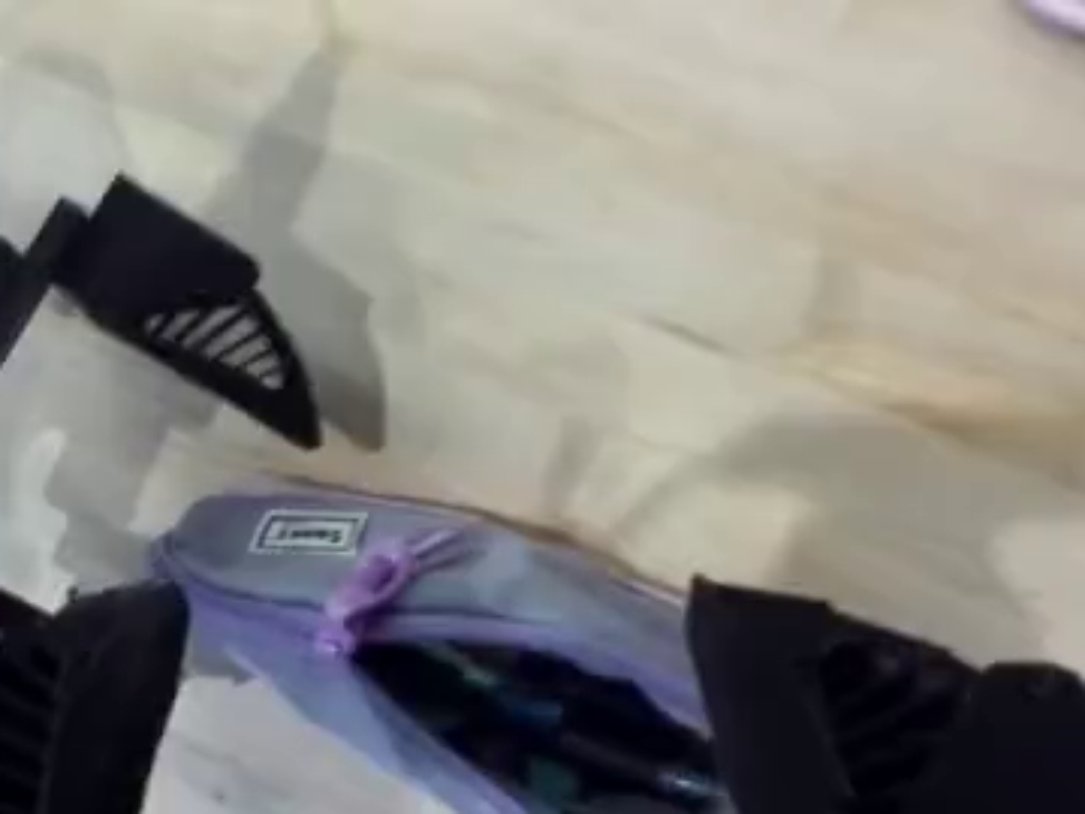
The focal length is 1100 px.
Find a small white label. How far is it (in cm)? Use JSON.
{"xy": [299, 529], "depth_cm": 38.5}
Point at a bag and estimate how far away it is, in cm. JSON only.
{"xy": [438, 631], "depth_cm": 32.9}
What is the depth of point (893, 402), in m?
0.384
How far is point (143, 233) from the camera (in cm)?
33.8
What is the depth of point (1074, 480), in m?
0.370
